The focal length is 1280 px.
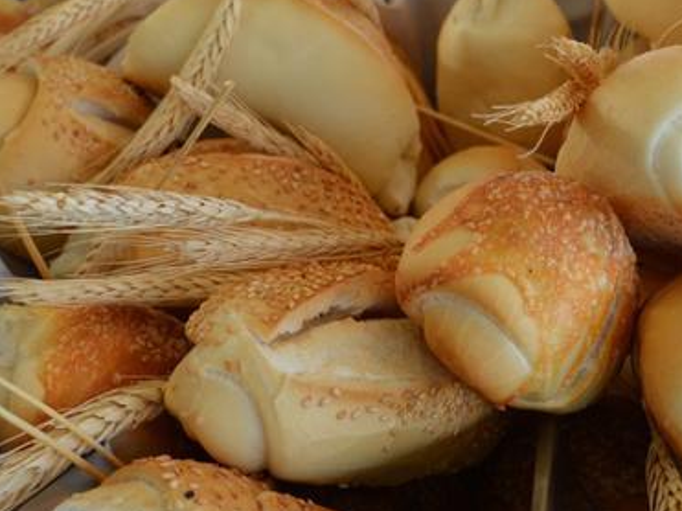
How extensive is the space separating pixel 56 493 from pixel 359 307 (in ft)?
0.48

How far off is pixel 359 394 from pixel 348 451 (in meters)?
0.02

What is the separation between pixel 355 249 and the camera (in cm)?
59

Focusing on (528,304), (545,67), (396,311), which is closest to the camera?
(528,304)

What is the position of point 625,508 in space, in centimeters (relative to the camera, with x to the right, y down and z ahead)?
(12, 11, 55)

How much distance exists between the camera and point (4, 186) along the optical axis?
0.68 meters

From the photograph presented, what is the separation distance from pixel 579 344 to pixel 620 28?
1.01 ft

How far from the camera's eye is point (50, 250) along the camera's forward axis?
2.32 ft

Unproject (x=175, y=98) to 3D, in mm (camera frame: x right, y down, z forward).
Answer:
(-86, -83, 672)

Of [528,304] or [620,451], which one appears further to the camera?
[620,451]

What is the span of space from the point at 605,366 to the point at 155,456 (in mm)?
186

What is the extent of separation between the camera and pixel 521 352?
48 centimetres

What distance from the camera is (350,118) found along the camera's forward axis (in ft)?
2.28

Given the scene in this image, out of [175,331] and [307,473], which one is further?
[175,331]

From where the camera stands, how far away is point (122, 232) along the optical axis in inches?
23.5

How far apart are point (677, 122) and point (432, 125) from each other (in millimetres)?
283

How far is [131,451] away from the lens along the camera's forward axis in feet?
1.87

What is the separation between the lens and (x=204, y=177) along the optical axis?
0.63m

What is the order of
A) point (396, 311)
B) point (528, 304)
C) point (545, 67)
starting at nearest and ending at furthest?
point (528, 304)
point (396, 311)
point (545, 67)

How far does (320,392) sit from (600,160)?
15 centimetres

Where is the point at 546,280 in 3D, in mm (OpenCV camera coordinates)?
(78, 9, 483)

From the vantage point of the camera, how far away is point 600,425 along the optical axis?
58cm
